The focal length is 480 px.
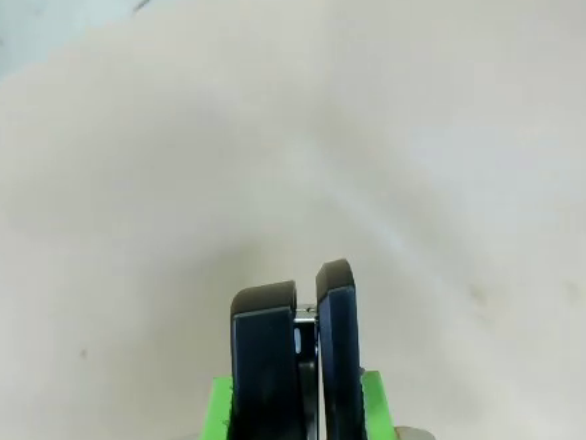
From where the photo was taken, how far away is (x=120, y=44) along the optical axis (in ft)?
0.669

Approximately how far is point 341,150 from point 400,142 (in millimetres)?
27

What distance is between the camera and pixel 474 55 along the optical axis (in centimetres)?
20.8

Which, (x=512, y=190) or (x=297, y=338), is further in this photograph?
(x=512, y=190)

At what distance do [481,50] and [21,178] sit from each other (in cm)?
22.7

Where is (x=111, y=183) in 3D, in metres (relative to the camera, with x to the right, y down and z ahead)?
(-0.083, -0.018, 0.209)

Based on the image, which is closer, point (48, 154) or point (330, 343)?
point (330, 343)

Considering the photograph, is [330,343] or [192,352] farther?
[192,352]

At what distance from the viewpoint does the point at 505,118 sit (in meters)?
0.211

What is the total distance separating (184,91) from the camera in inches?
8.13

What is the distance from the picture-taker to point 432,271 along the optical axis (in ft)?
0.708

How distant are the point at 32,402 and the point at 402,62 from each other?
25.2cm

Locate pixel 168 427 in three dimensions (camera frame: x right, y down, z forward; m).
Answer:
(-0.062, 0.103, 0.219)

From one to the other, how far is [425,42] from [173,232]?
14.4 cm

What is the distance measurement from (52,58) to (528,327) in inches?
10.56

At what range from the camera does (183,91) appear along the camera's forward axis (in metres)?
0.207

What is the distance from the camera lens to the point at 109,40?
0.668 ft

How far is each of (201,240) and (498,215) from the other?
13.9 cm

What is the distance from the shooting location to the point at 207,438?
10.7 cm

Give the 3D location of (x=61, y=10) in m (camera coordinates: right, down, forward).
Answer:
(-0.573, -0.551, 1.053)

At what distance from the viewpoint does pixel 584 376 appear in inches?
8.77
